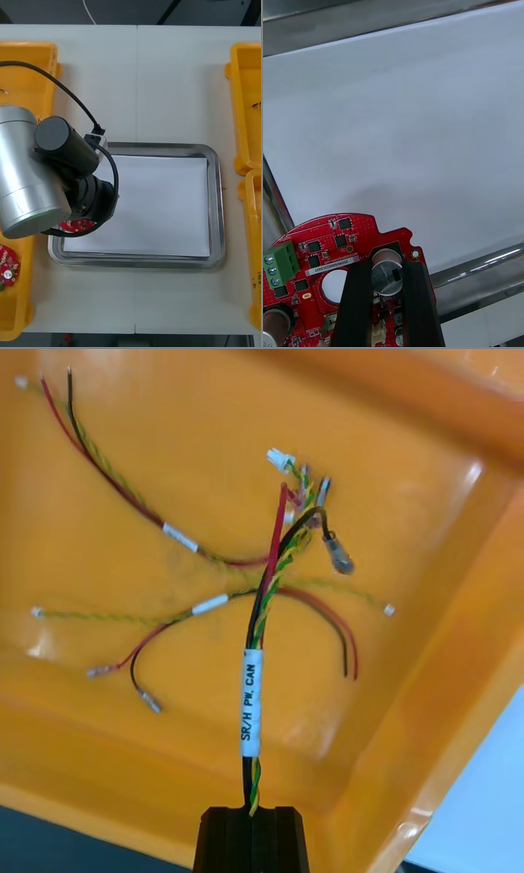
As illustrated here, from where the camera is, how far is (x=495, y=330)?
250mm

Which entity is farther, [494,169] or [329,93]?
[494,169]

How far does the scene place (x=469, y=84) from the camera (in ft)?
0.54

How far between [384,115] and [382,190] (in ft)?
0.20

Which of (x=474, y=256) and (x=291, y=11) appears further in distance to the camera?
(x=474, y=256)

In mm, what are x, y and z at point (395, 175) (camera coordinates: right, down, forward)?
(6, 6, 173)

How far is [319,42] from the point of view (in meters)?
0.14

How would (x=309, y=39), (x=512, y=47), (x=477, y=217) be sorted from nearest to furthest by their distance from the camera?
(x=309, y=39), (x=512, y=47), (x=477, y=217)

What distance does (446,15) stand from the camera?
0.492 ft

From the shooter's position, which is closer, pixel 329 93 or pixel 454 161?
pixel 329 93

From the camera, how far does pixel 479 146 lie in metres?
0.18

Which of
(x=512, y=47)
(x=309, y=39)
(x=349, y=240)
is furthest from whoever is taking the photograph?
(x=512, y=47)

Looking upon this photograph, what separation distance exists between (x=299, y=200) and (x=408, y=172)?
0.09m

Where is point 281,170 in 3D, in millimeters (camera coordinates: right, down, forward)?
(-79, 2, 157)

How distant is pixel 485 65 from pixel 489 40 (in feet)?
0.06

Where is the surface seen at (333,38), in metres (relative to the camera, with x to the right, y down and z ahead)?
(-0.036, -0.086, 0.139)

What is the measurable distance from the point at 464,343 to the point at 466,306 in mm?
104

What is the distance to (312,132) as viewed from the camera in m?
0.15

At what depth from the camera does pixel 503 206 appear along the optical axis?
0.20 meters

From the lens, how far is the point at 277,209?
0.16m

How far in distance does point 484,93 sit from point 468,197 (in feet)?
0.29

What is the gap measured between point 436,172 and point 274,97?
134 mm

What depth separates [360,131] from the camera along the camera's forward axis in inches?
6.28
